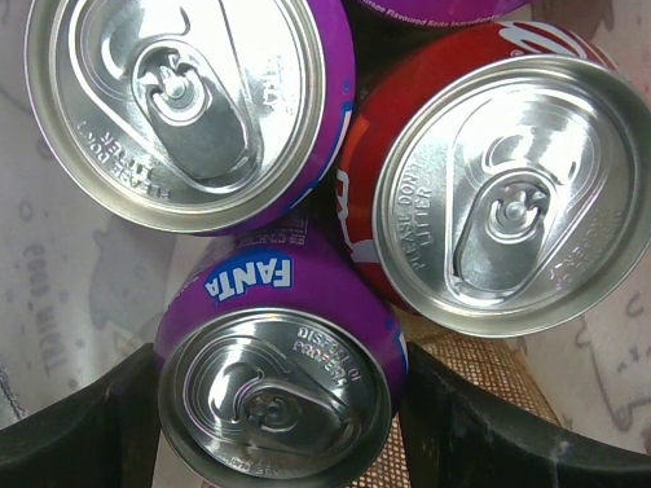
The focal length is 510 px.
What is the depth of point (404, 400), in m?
0.129
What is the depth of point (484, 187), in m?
0.094
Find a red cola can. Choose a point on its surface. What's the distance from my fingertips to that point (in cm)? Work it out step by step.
Where the fingertips would meet: pixel (281, 352), depth ~ 15.0 cm
Red cola can: pixel (502, 162), depth ~ 9.3 cm
Ahead = object depth - fingertip depth = 9.3 - 15.0 = -5.7 cm
Right of the fingertips ~ 4.1 cm
Down from the fingertips ~ -4.1 cm
Total distance = sqrt(ahead**2 + right**2 + down**2) = sqrt((-5.7)**2 + 4.1**2 + (-4.1)**2) = 8.1 cm
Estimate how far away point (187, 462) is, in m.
0.124
